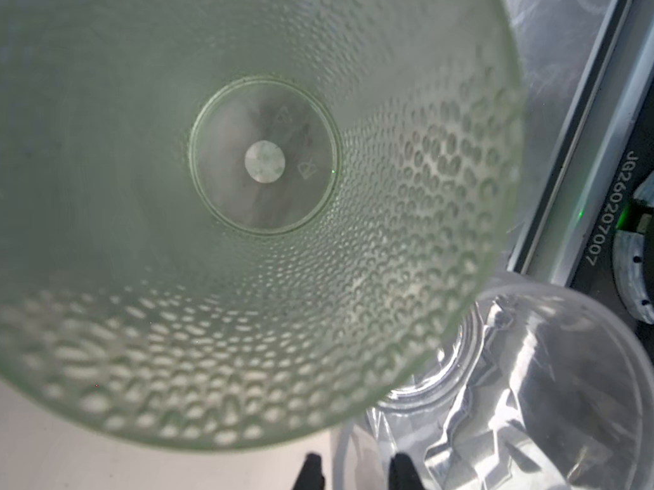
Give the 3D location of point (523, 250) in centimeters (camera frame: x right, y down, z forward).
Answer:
(8.0, 0.2, 16.7)

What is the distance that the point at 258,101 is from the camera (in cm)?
14.4

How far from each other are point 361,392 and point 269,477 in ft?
0.399

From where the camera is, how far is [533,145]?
0.513 ft

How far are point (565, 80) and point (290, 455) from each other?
16.8cm

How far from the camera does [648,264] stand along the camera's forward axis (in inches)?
5.61

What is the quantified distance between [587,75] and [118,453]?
0.707 ft

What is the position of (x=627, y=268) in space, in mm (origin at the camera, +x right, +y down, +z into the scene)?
(112, 8, 151)

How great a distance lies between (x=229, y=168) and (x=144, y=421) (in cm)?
10.0

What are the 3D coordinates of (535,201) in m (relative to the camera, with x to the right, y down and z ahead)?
(0.083, -0.016, 0.163)

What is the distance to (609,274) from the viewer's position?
0.159 meters

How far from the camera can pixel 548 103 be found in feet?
0.506

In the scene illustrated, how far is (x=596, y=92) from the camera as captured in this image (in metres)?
0.159

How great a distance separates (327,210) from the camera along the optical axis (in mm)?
142

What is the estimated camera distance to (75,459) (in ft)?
0.511

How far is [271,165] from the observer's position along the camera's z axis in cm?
14.8
